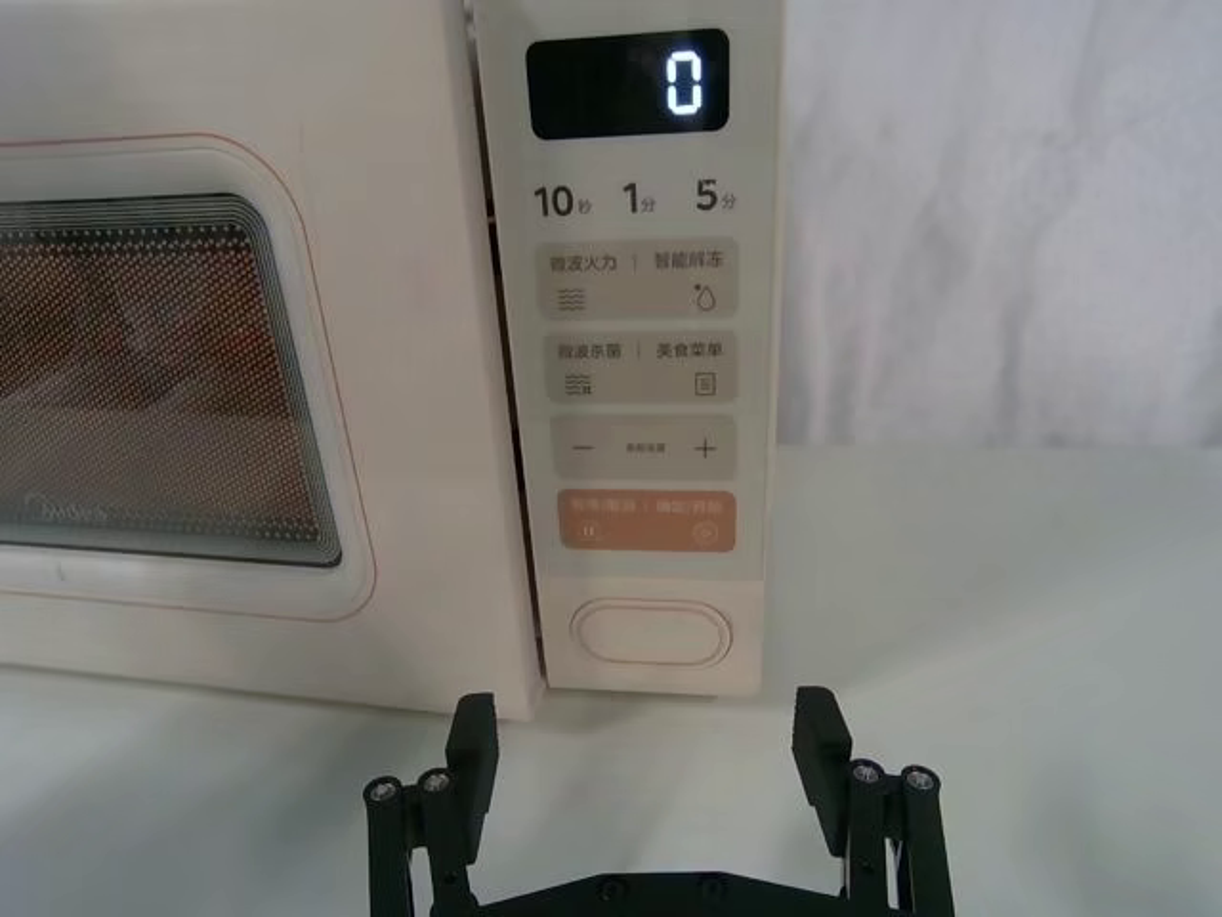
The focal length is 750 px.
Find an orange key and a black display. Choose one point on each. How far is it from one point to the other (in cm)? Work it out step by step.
Orange key: at (644, 522), depth ≈ 24.7 cm
Black display: at (629, 86), depth ≈ 19.4 cm
Difference across the image ≈ 11.7 cm
Depth difference = 24.7 − 19.4 = 5.3 cm
Total distance = √(difference across the image² + depth difference²) = √(11.7² + 5.3²) = 12.8 cm
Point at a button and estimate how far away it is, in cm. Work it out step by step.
Position in the image: (650, 633)
Edges: (573, 634), (732, 634)
Span in the image = 732 − 573 = 159 px
Real span ≈ 5.7 cm
Distance from the camera = focal length × real span / span in the image = 750 × 5.7 / 159 = 26.9 cm
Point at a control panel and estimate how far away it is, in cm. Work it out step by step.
Position in the image: (631, 365)
Edges: (510, 346), (776, 346)
Span in the image = 776 − 510 = 266 px
Real span ≈ 7.9 cm
Distance from the camera = focal length × real span / span in the image = 750 × 7.9 / 266 = 22.3 cm
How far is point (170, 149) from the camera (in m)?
0.218
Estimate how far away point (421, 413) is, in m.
0.245
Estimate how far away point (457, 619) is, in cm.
28.0
